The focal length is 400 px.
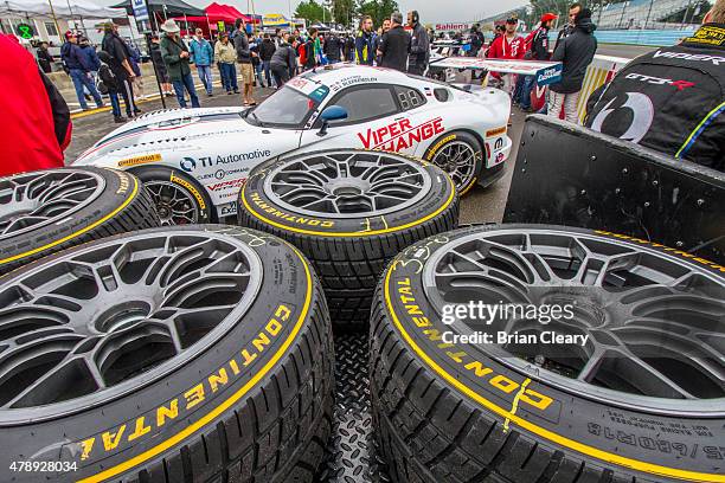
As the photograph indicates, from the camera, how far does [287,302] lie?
1311 mm

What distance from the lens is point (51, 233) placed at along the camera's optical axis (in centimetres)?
177

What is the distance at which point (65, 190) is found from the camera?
2359 mm

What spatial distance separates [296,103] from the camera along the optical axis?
4.29m

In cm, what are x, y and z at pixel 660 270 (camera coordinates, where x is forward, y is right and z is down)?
(148, 111, 11)

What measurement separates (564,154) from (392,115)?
253cm

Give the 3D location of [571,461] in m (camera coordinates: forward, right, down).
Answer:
(0.85, 0.45, 0.47)

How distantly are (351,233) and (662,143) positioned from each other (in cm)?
166

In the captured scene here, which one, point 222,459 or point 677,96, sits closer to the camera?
point 222,459

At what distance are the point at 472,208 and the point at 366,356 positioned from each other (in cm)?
307

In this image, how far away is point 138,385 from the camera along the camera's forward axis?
1000mm

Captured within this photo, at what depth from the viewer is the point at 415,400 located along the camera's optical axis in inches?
42.5

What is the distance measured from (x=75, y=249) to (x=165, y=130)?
270 centimetres

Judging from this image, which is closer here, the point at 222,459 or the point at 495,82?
the point at 222,459

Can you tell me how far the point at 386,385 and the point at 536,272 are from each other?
0.71 m

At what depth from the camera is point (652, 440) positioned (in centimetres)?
85

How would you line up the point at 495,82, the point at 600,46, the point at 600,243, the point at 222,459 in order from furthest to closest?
the point at 600,46 → the point at 495,82 → the point at 600,243 → the point at 222,459

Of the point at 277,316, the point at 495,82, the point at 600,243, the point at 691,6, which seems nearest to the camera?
the point at 277,316

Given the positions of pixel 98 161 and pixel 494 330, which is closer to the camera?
pixel 494 330

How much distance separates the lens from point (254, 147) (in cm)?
383

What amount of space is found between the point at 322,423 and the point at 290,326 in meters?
0.37

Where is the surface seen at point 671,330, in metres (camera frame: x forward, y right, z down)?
(1.30, 1.01, 0.29)

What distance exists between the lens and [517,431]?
90 cm
